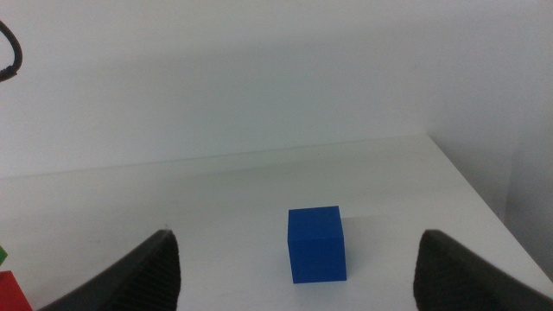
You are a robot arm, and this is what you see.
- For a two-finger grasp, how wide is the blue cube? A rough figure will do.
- ~5 centimeters
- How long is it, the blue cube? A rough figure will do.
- ~7 centimeters
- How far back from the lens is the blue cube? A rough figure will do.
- ~34 centimeters
